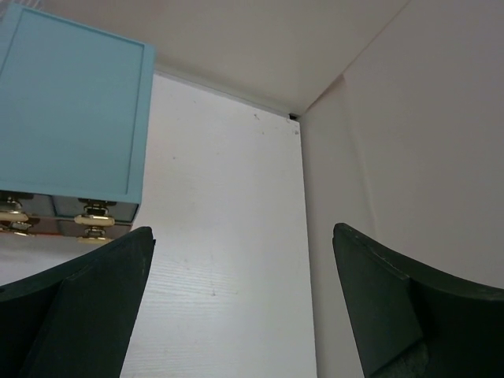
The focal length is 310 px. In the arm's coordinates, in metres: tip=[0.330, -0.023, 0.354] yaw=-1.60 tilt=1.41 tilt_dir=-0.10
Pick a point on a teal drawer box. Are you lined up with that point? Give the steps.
Teal drawer box: pixel (75, 80)
Going straight down, the gripper lands at: (144, 318)
Offset right in the picture ≈ -0.134 m
Offset up in the picture ≈ 0.223 m
Picture right, in the arm's axes = (cos(yaw), sin(yaw)) = (cos(-1.60), sin(-1.60)) = (-0.029, -1.000)
Picture up, in the arm's axes = (-sin(yaw), cos(yaw)) = (1.000, -0.029)
Move = offset right × picture right + offset up × picture up = -0.134 × (-0.029, -1.000) + 0.223 × (1.000, -0.029) = (0.227, 0.128) m
Goal = tip + move = (0.330, -0.023) + (0.227, 0.128) = (0.557, 0.105) m
Length of the move = √(0.227² + 0.128²) = 0.261 m
Lined up (within 0.02 m)? 0.261 ≥ 0.02, so no
